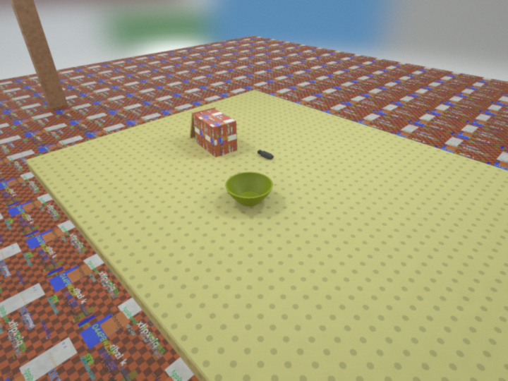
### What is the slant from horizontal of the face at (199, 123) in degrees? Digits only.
89

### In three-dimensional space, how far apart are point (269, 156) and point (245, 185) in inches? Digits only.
5.0

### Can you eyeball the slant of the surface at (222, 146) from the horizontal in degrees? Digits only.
90

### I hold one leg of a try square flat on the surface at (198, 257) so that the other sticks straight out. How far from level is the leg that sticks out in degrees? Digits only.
90

